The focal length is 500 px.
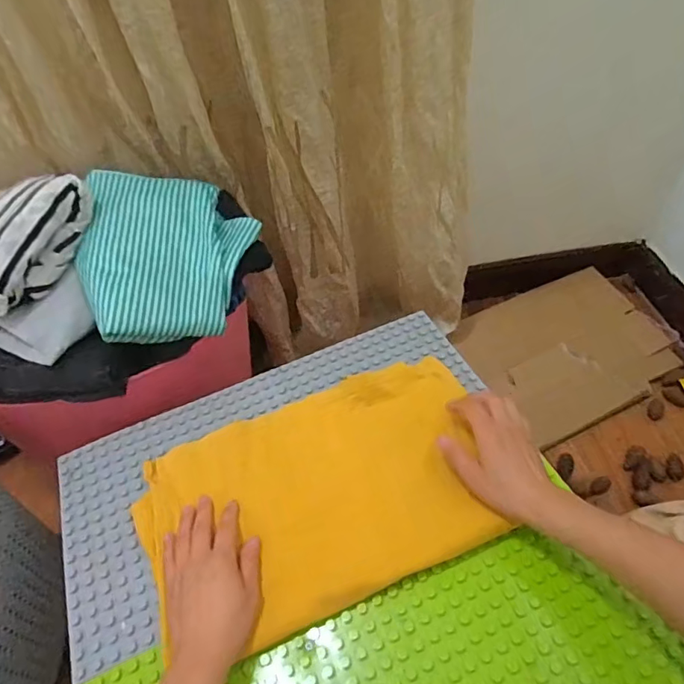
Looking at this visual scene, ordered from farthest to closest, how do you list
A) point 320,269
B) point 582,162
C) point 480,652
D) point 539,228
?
point 539,228, point 582,162, point 320,269, point 480,652

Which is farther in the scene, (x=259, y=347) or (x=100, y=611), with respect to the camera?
(x=259, y=347)

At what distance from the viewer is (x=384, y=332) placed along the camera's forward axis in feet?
2.249

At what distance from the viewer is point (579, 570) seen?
1.540 ft

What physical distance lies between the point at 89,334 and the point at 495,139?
966mm

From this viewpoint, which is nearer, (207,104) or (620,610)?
(620,610)

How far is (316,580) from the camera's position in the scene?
0.488 metres

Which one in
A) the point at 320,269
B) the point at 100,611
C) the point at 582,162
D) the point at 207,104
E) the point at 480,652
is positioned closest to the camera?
the point at 480,652

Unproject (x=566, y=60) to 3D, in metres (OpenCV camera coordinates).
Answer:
(0.414, -0.518, 0.918)

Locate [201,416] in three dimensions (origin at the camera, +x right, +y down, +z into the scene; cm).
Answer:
(-17.5, 9.3, 62.3)

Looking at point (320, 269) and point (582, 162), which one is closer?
point (320, 269)

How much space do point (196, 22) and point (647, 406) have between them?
0.950m

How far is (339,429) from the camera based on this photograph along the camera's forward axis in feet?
1.915

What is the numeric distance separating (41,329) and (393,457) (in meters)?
0.430

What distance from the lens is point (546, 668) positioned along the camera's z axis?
424mm

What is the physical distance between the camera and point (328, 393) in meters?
0.609

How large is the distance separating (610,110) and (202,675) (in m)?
1.009

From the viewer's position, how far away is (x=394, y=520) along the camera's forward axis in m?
0.513

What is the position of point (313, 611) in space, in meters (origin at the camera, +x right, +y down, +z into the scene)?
(-0.027, 0.254, 0.469)

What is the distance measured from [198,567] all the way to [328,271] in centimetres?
53.3

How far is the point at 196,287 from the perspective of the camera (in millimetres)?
606

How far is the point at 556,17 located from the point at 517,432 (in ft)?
2.693

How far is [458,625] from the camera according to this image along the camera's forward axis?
0.449 meters
